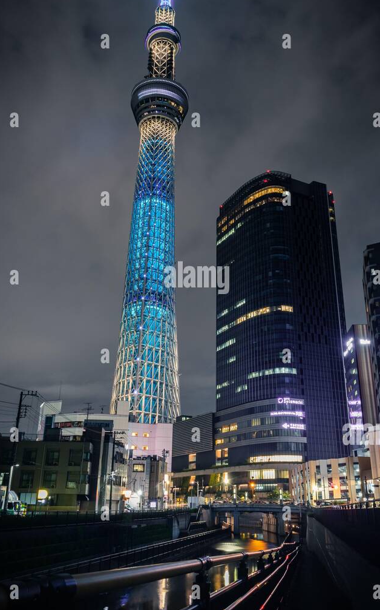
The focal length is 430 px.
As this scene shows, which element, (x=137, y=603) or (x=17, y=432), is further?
(x=17, y=432)

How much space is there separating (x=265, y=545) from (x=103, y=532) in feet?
106

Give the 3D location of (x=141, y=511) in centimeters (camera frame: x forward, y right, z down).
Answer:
(6935, -778, 3370)

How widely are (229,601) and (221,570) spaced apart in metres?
52.6

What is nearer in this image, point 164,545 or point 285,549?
point 285,549

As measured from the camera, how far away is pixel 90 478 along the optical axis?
2769 inches

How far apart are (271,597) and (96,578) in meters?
9.63

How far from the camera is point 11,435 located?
220 ft

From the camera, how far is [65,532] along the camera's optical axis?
1700 inches

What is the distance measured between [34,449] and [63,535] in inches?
1174

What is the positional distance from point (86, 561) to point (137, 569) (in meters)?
33.7

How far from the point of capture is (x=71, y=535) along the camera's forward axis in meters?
44.1

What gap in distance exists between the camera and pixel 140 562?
42773 millimetres

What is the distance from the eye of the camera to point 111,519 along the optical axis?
56255 mm

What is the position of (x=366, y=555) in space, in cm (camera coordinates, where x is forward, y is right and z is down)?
(1593, 667, 947)

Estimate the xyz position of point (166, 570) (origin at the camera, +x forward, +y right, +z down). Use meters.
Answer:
(4.64, -0.26, 2.89)

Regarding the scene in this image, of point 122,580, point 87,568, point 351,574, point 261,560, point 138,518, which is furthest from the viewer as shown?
point 138,518

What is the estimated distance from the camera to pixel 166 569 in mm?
4647

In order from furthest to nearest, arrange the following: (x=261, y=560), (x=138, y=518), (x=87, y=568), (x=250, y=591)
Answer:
(x=138, y=518) → (x=87, y=568) → (x=261, y=560) → (x=250, y=591)

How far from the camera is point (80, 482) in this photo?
6771cm

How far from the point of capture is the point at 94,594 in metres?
3.31

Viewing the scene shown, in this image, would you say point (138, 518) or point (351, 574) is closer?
point (351, 574)

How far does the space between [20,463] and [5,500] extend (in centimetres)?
2501
